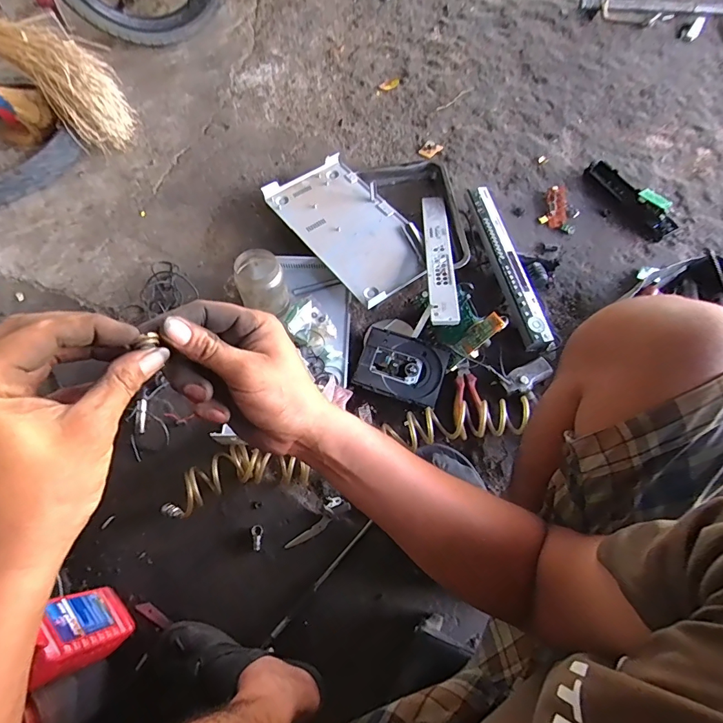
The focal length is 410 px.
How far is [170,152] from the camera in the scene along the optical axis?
1.174 metres

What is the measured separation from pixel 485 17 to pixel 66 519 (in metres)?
1.728

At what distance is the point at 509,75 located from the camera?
4.006 ft

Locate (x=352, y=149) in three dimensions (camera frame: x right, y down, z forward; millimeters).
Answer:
(-24, -592, 1149)

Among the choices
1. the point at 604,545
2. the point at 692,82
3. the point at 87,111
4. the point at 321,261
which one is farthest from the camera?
the point at 692,82

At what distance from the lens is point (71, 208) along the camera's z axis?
3.619ft

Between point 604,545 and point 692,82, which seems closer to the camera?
point 604,545

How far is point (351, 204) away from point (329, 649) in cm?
92.7

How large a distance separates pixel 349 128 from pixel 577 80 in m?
0.682

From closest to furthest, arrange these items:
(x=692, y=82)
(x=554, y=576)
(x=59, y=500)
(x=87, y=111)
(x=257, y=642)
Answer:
(x=59, y=500)
(x=554, y=576)
(x=257, y=642)
(x=87, y=111)
(x=692, y=82)

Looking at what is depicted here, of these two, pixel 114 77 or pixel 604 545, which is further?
pixel 114 77

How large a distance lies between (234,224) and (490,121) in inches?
30.42

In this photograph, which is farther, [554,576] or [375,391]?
[375,391]

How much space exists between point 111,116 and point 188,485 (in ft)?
3.454

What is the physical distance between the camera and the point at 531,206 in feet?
3.429

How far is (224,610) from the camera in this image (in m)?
0.724

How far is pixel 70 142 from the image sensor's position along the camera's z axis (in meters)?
1.125

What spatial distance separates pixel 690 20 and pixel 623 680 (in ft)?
5.853

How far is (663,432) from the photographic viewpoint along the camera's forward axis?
31.5cm

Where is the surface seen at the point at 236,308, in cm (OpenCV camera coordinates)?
(-9.4, -3.9, 30.9)

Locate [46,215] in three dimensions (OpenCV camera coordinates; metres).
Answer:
(-0.836, -0.387, 1.094)

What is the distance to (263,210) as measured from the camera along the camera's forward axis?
1062 mm

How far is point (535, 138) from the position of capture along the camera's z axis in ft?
3.690
